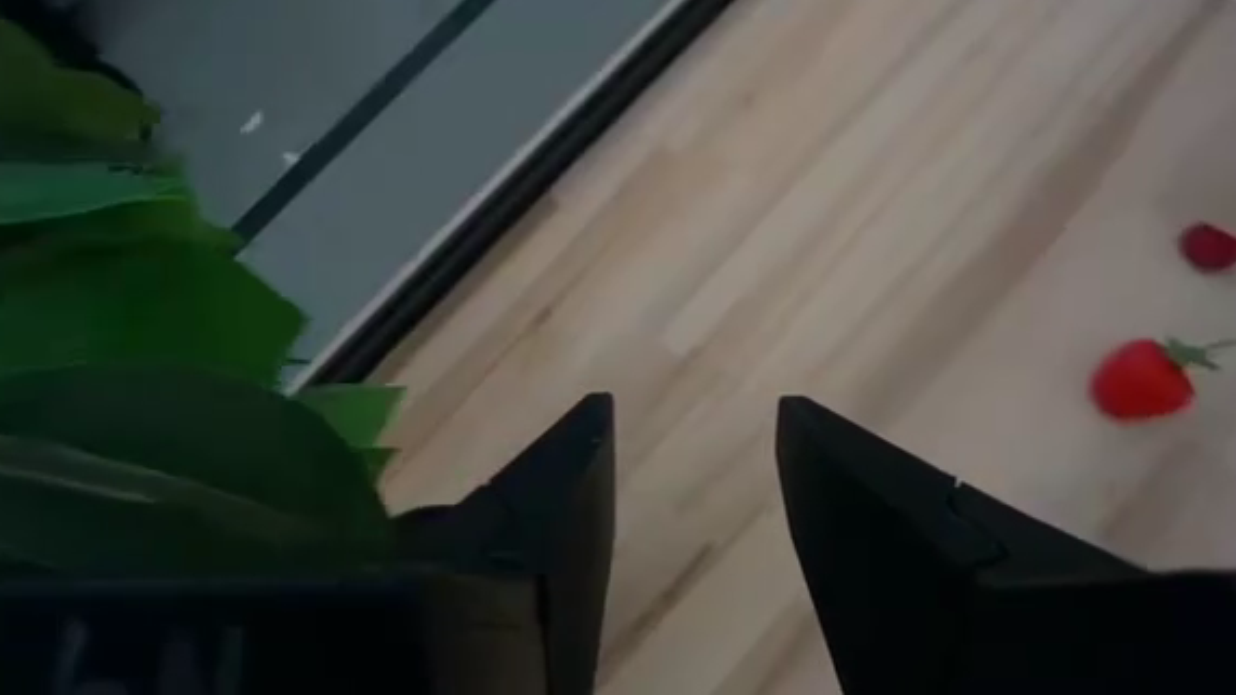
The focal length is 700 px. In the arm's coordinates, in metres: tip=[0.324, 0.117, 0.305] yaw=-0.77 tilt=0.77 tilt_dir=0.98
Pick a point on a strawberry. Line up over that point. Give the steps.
Strawberry: at (1139, 384)
Spot straight below the gripper: (745, 563)
Offset right in the image ≈ 0.208 m
Offset up in the image ≈ 0.082 m
Image right, in the arm's axes = (cos(yaw), sin(yaw)) = (cos(-0.77), sin(-0.77)) = (0.718, -0.696)
Image up, in the arm's axes = (-sin(yaw), cos(yaw)) = (0.696, 0.718)
Move = offset right · image right + offset up · image up = 0.208 · (0.718, -0.696) + 0.082 · (0.696, 0.718) = (0.206, -0.086) m
New position = tip + move = (0.324, 0.117) + (0.206, -0.086) = (0.530, 0.031) m
Length of the move = √(0.206² + (-0.086)²) = 0.223 m
Lined up already (within 0.02 m)? 0.223 ≥ 0.02, so no
